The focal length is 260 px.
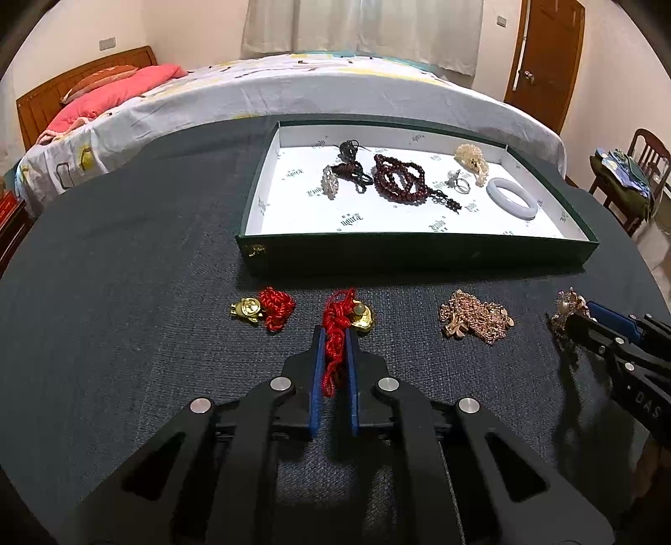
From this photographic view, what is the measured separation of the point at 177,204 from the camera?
21.3cm

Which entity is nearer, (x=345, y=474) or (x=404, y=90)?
(x=345, y=474)

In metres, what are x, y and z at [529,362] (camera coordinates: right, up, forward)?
(0.125, -0.059, 0.125)

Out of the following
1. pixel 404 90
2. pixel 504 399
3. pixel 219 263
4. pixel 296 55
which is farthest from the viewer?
pixel 296 55

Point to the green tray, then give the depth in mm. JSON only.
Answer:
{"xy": [415, 253], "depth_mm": 152}

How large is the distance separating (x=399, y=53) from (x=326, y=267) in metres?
1.904

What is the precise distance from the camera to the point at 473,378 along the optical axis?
0.120m

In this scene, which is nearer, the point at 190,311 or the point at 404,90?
the point at 190,311

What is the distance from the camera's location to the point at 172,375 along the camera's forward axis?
0.113 meters

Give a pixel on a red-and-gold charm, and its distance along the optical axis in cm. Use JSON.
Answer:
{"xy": [335, 331], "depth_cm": 12.8}

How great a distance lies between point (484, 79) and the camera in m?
1.376

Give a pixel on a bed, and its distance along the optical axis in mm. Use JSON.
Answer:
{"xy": [251, 92], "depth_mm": 431}

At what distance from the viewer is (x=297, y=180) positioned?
9.30 inches

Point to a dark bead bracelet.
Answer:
(399,177)

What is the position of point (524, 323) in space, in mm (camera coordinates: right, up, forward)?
(132, -37, 143)

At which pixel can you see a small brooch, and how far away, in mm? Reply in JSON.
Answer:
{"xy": [329, 182], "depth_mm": 223}

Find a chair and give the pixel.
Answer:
[616,186]

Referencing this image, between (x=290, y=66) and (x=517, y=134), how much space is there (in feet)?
2.281

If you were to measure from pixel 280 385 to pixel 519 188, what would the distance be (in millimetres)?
335

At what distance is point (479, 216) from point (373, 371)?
20.2 centimetres

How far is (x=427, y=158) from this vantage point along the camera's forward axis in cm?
29.0

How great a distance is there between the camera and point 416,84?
41.8 cm

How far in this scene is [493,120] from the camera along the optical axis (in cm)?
44.3
